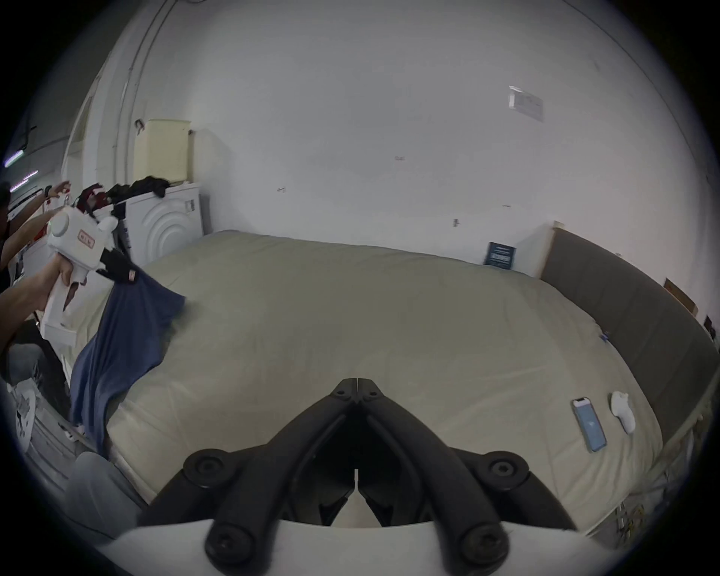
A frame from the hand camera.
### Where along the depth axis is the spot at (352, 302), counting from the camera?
Roughly 56.8 cm

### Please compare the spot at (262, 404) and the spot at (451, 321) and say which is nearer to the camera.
The spot at (262, 404)

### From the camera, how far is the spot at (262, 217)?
Roughly 116.4 cm

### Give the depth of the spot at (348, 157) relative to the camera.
Roughly 94.2 cm

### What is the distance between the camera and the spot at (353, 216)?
Roughly 107.6 cm

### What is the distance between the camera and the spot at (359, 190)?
Roughly 100.8 cm

